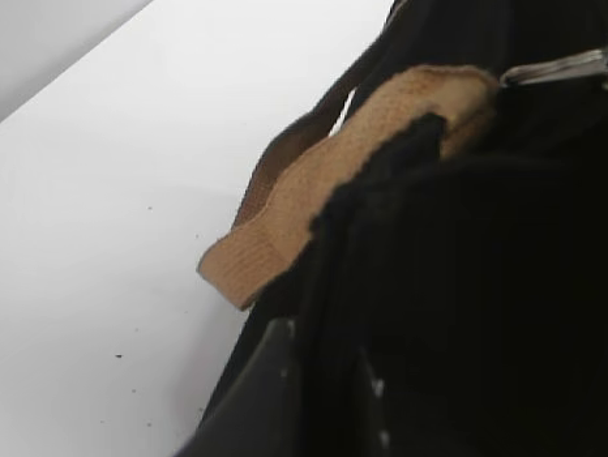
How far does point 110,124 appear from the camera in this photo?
1.332ft

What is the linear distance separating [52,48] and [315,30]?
0.748 feet

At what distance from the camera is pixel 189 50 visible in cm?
51.1

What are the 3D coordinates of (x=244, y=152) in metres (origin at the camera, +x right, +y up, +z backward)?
(-0.037, 0.047, -0.396)

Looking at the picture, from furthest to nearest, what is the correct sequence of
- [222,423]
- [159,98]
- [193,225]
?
1. [159,98]
2. [193,225]
3. [222,423]

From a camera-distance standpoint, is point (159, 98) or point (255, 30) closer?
point (159, 98)

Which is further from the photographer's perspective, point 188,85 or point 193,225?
point 188,85

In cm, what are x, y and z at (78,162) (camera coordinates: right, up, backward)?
(-12.9, 3.8, -37.0)

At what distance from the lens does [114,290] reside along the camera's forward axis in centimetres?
29.2

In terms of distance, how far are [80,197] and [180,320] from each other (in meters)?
0.106

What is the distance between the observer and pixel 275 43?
53.7cm

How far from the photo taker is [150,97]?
44.1 cm

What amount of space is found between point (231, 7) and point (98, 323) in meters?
0.409

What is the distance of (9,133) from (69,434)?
220 millimetres

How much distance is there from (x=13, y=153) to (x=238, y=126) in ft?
0.444

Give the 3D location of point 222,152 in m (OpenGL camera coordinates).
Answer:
(-0.050, 0.047, -0.394)

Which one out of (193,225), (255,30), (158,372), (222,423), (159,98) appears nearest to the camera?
(222,423)

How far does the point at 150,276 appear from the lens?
0.991ft

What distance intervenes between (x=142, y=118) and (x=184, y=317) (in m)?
0.182

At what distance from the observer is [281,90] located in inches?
18.37

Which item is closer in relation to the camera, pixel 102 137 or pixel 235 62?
pixel 102 137

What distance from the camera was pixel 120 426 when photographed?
0.787 feet

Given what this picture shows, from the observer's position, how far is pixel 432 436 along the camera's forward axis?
0.082m
